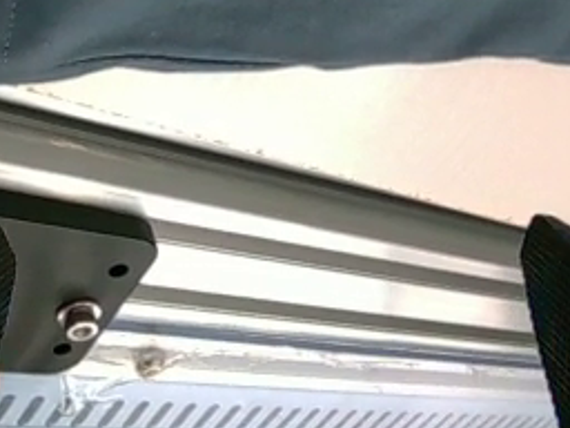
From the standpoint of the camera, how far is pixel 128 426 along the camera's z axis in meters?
0.357

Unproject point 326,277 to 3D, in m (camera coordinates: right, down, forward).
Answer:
(0.015, 0.023, 0.327)

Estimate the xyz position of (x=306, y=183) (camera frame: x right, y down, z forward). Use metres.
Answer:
(0.007, -0.010, 0.288)

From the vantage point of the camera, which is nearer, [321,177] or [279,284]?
[321,177]

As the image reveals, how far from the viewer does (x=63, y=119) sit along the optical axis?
233 millimetres

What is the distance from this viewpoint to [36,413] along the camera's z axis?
32.8 cm

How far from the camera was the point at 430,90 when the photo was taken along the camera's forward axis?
0.889 feet

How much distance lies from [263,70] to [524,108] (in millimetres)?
103

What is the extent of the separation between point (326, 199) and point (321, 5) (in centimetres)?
8.6

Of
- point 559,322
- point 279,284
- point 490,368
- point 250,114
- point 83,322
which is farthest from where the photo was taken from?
point 490,368

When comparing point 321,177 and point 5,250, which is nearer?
point 5,250

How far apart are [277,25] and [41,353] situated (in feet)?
0.459

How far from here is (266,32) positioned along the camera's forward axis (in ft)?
0.743

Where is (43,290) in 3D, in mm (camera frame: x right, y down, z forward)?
(-74, 23, 270)

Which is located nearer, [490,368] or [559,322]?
[559,322]

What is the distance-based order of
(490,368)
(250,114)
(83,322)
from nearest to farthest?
(250,114), (83,322), (490,368)

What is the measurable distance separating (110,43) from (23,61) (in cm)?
2.1

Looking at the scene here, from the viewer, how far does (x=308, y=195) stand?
29.1 cm

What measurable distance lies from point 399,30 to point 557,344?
5.24 inches

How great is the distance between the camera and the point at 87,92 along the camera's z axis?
226mm

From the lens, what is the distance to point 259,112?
0.253m

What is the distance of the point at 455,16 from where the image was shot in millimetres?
248

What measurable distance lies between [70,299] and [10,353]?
0.028 metres
